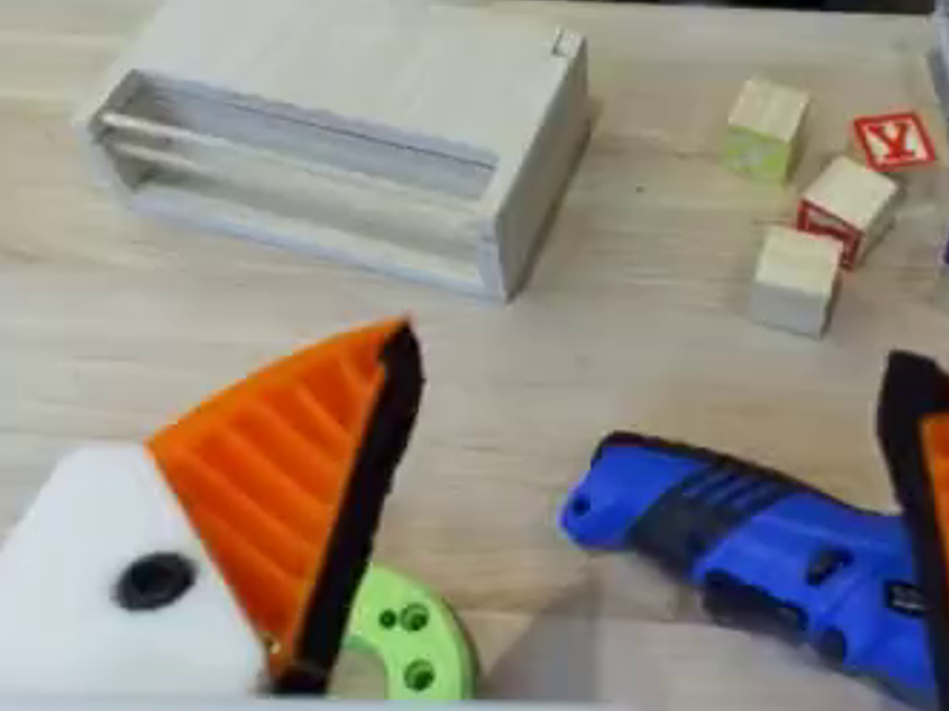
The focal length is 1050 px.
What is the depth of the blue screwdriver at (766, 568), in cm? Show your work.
True size ≈ 5.4 cm
Edge pixels: (741, 626), (804, 485)
Apparent size = √((804 − 741)² + (626 − 485)²) = 154 px
Distance = focal length × true size / apparent size = 1050 × 5.4 / 154 = 36.8 cm
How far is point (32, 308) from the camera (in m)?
0.437
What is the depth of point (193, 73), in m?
0.436
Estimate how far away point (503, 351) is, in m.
0.425
